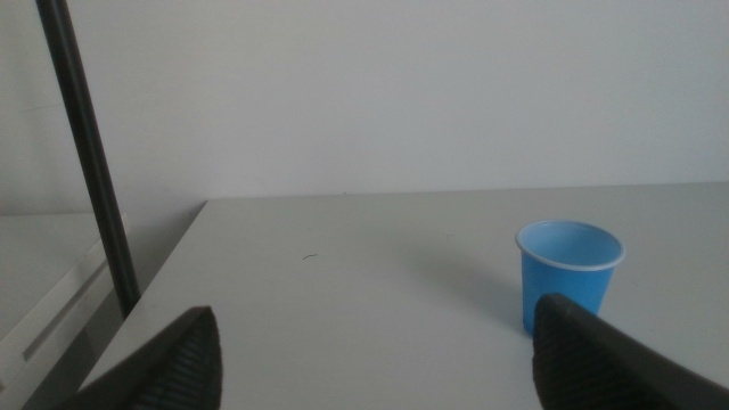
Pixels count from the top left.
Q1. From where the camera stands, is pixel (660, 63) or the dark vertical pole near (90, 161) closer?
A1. The dark vertical pole near (90, 161) is closer to the camera.

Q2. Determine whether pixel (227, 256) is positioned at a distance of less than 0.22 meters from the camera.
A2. no

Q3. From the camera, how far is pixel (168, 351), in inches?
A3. Approximately 3.6 inches.

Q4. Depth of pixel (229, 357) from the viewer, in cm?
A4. Around 38.5 centimeters.

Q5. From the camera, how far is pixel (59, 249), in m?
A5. Its depth is about 0.538 meters.

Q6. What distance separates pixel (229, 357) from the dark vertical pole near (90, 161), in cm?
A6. ~18.5 centimeters

